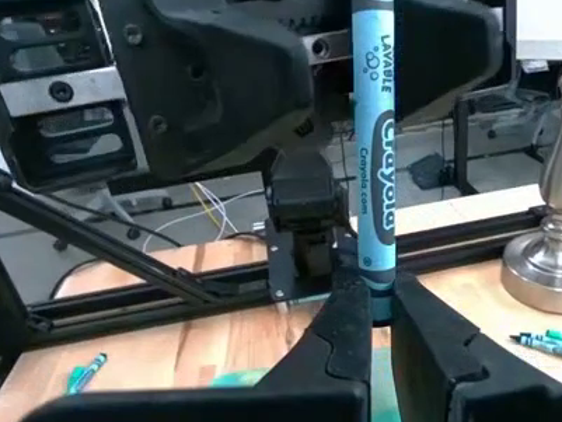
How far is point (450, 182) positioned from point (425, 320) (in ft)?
9.284

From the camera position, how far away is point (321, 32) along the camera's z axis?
15.4 centimetres

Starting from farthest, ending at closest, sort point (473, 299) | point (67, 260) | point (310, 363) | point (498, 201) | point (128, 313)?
point (67, 260), point (498, 201), point (128, 313), point (473, 299), point (310, 363)

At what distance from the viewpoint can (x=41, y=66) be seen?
145 millimetres

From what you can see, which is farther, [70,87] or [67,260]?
[67,260]

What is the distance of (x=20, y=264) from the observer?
256.6 cm

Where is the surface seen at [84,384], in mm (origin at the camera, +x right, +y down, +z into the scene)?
(-201, 181, 501)

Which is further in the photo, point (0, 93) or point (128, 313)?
point (128, 313)

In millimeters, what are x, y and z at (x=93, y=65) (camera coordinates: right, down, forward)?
(-56, -44, 146)

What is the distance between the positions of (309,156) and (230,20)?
410 mm

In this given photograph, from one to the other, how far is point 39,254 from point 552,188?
106.34 inches

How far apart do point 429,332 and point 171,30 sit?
102 millimetres

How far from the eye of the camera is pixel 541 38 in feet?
1.032

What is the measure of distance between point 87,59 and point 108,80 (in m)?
0.012

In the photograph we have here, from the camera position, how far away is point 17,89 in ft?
0.458

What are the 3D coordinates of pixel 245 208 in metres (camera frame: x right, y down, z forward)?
(-0.197, -0.016, 2.776)

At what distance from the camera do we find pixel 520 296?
48.6 centimetres

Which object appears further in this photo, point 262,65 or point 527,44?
point 527,44

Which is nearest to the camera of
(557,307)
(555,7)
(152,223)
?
(555,7)

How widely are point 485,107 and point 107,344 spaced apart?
3.354 m

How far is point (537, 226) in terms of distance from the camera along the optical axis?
0.605 metres

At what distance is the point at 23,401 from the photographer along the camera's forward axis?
497 millimetres

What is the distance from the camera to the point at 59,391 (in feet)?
1.639
